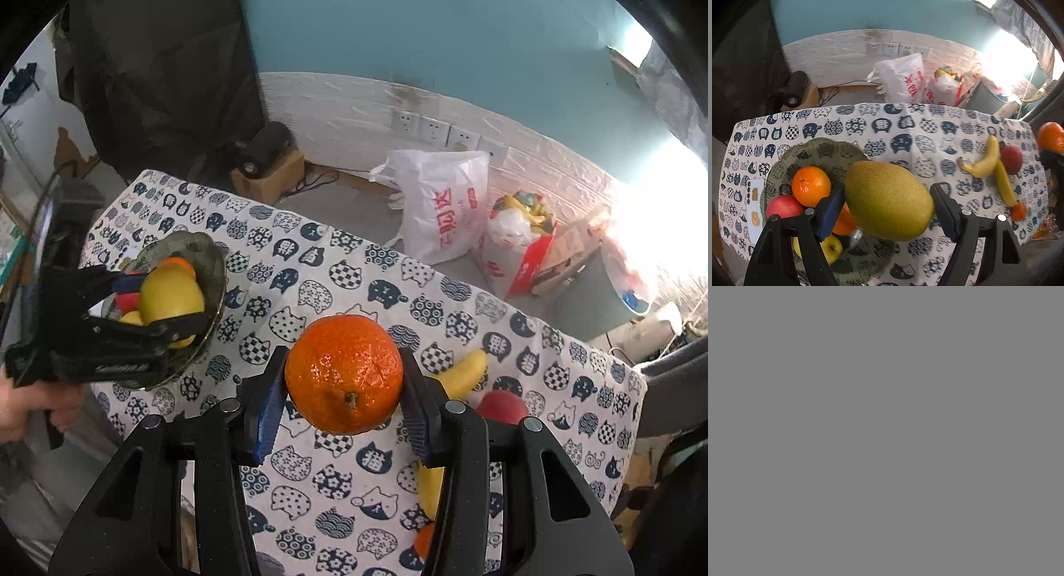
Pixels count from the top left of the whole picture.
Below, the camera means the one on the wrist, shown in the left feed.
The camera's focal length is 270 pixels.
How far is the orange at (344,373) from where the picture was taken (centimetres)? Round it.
9 cm
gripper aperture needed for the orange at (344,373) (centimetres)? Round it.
4 cm
